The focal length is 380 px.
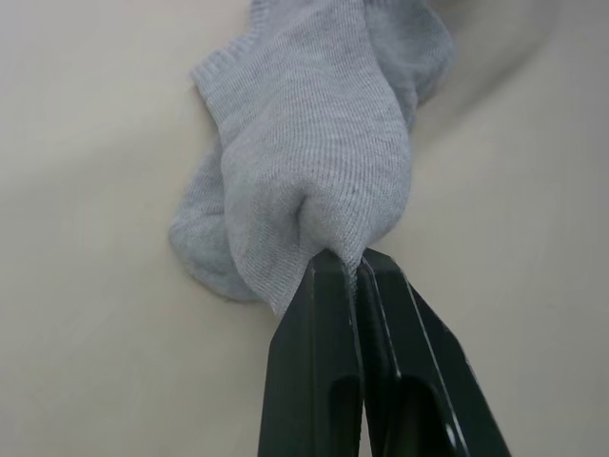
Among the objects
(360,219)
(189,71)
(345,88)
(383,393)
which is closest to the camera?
(383,393)

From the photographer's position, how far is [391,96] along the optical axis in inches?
5.00

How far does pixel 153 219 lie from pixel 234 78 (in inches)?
2.70

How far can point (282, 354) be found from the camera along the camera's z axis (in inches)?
2.53

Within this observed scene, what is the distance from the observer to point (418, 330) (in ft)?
0.208

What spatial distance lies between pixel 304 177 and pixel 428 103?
0.115m

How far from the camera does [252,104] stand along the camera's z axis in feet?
0.482

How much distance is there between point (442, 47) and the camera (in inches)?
6.80

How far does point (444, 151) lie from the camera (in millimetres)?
171

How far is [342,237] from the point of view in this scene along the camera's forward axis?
86mm

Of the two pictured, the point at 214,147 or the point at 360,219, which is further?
the point at 214,147

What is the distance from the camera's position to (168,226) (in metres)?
0.154

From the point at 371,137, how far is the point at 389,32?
0.094m

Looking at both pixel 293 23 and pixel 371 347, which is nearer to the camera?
pixel 371 347

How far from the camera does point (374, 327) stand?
66mm

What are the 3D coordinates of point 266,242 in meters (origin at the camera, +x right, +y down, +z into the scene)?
(-0.011, 0.004, 0.106)

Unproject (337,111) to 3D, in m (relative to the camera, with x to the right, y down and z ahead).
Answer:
(0.010, -0.034, 0.111)

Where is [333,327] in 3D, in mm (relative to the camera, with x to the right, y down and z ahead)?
(5, 17, 63)

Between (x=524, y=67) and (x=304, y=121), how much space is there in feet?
0.488

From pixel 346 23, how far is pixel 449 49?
0.057m

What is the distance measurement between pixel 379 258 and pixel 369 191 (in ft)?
0.069

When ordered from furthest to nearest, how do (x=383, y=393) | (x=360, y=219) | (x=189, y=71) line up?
(x=189, y=71) > (x=360, y=219) > (x=383, y=393)
